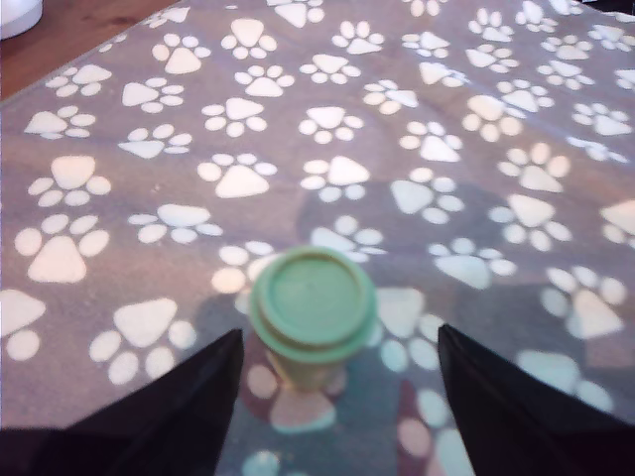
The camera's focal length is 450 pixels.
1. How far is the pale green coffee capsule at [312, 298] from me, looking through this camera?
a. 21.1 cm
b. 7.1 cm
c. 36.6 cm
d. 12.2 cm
d. 12.2 cm
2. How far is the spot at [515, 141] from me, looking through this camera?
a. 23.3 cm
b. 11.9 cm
a. 23.3 cm
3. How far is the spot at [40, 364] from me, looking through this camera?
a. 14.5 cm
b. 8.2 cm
a. 14.5 cm
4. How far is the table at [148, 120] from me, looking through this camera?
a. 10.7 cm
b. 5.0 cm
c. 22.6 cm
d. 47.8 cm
c. 22.6 cm
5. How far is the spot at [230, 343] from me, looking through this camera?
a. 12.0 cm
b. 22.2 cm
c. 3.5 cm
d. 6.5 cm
a. 12.0 cm
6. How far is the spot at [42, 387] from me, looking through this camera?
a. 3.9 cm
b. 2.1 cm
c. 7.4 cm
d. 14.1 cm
d. 14.1 cm
